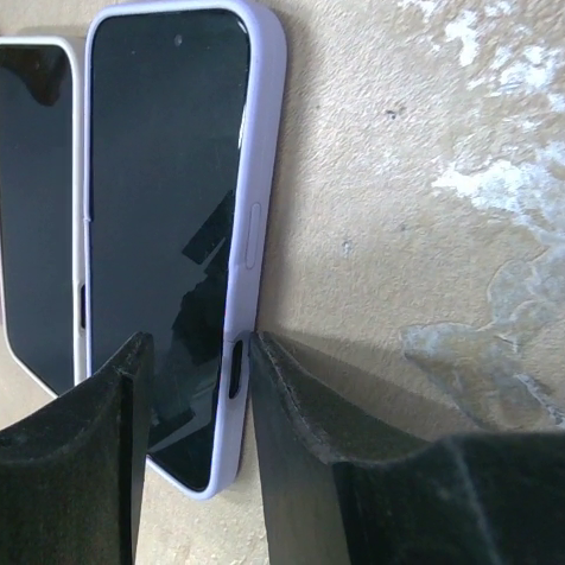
the phone seen at column 185, row 55 fingertip range = 8 centimeters
